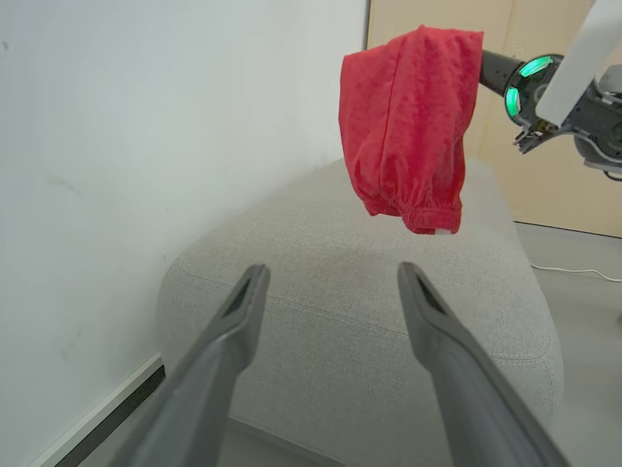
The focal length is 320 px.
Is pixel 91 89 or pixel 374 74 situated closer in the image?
pixel 374 74

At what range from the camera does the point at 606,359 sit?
28.00 inches

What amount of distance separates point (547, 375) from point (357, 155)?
1.031 feet

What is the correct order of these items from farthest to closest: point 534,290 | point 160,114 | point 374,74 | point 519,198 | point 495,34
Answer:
point 519,198, point 495,34, point 160,114, point 534,290, point 374,74

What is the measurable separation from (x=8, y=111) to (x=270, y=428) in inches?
20.42

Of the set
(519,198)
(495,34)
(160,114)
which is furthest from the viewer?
(519,198)

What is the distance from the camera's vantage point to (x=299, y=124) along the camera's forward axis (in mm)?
1040

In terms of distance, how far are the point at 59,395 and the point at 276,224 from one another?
417 millimetres

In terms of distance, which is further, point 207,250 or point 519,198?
point 519,198

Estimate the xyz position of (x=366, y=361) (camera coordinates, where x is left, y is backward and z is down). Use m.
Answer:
(-0.063, -0.351, 0.146)

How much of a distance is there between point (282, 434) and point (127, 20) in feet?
2.126

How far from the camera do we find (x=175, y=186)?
61.3 centimetres

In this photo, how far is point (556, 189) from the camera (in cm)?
137.3

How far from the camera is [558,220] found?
140.9cm

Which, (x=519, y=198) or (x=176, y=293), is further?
(x=519, y=198)

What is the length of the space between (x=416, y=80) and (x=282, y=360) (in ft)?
1.095

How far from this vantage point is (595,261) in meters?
1.154

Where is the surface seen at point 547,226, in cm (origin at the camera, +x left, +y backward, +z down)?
(-113.4, -144.0, -3.7)

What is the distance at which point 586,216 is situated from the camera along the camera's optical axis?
1.356m

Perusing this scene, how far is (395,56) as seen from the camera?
25.0cm

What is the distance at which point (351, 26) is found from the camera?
131.2 cm

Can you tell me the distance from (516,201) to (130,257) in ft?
5.211

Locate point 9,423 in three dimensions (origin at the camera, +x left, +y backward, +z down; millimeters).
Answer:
(403, -401, 252)
